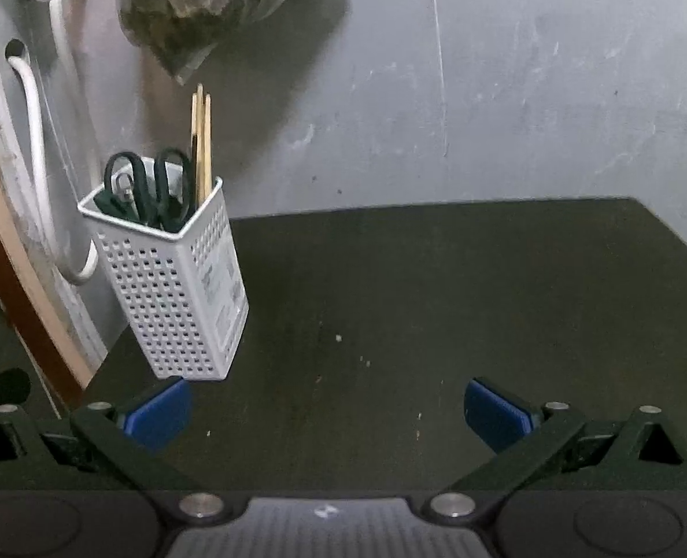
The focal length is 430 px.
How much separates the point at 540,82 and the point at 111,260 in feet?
1.809

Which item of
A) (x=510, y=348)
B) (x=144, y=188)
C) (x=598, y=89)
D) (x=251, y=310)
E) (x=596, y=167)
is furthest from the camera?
(x=596, y=167)

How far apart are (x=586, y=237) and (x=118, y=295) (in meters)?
0.524

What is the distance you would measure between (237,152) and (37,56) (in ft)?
1.311

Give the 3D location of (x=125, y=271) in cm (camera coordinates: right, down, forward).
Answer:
(-16.3, -0.5, 29.4)

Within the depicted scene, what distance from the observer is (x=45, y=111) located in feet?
1.786

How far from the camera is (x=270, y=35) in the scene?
19.51 inches

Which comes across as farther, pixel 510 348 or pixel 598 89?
pixel 598 89

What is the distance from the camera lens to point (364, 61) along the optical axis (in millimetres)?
510

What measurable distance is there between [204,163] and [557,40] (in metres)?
0.480

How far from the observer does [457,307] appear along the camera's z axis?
1.327 ft

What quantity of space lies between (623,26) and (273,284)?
0.597m

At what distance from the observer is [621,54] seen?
1.487 feet

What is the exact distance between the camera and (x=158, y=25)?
0.353 meters

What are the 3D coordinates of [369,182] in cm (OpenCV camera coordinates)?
(3.7, -13.7, 60.3)

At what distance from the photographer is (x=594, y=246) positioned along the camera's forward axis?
466 millimetres

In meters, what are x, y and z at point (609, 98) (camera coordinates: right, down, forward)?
(0.386, -0.257, 0.493)

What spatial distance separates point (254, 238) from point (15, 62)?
18.79 inches

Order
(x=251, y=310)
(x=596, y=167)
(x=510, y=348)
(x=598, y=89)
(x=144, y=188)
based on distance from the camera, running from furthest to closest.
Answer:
(x=596, y=167) → (x=598, y=89) → (x=251, y=310) → (x=510, y=348) → (x=144, y=188)

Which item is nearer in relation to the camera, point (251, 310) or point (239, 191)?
point (251, 310)

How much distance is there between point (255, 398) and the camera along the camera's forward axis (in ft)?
1.100

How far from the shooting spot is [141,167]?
0.311 metres

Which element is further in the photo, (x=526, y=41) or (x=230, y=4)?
(x=526, y=41)
